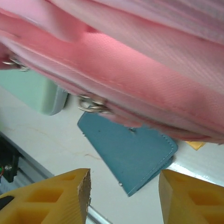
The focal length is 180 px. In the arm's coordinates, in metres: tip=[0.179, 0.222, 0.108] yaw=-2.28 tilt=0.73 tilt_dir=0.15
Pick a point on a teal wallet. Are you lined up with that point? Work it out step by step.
Teal wallet: at (130, 154)
Where the gripper would land if lowered straight down: (176, 149)
Offset right in the picture ~ -0.046 m
Offset up in the picture ~ -0.011 m
Picture right, in the arm's axes = (cos(yaw), sin(yaw)) = (cos(-2.28), sin(-2.28)) = (-0.651, -0.759)
Picture up, in the arm's axes = (-sin(yaw), cos(yaw)) = (0.759, -0.651)
Move = offset right * picture right + offset up * picture up = -0.046 * (-0.651, -0.759) + (-0.011) * (0.759, -0.651) = (0.022, 0.042) m
Goal = tip + move = (0.179, 0.222) + (0.022, 0.042) = (0.201, 0.264) m
Length of the move = sqrt(0.022**2 + 0.042**2) = 0.047 m
Lined up (within 0.02 m)? 0.047 >= 0.02, so no
